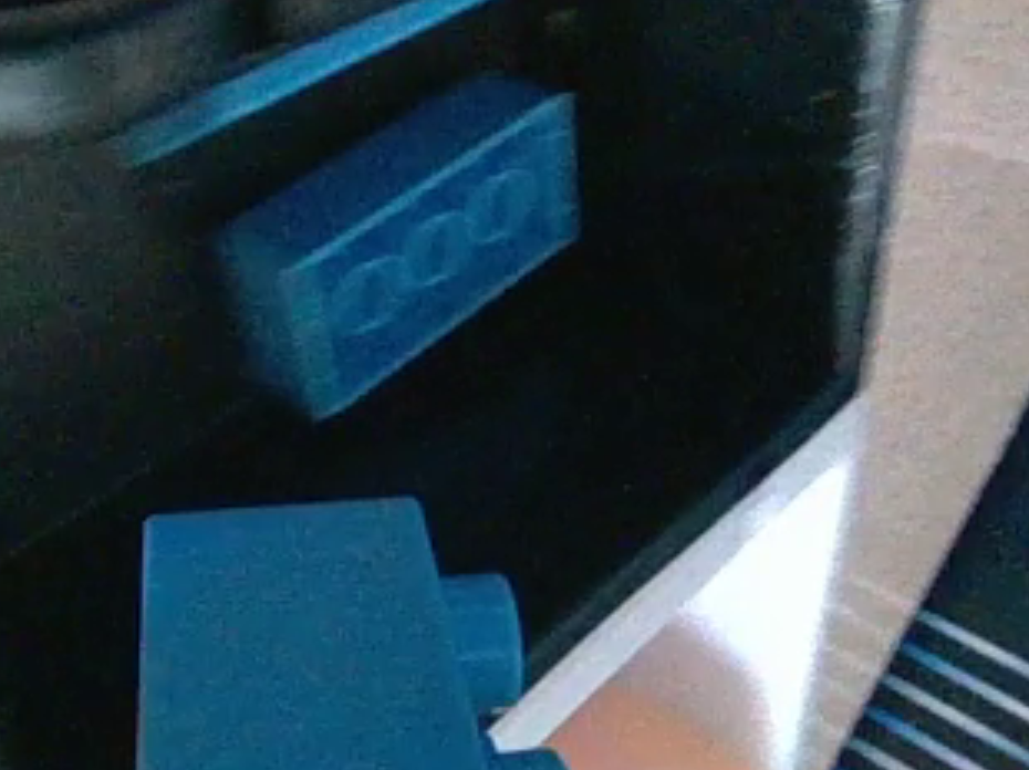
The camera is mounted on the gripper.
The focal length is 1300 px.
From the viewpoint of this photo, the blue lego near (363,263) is 209 mm away.
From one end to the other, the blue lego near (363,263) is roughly 69 mm.
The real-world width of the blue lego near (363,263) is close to 37 mm.
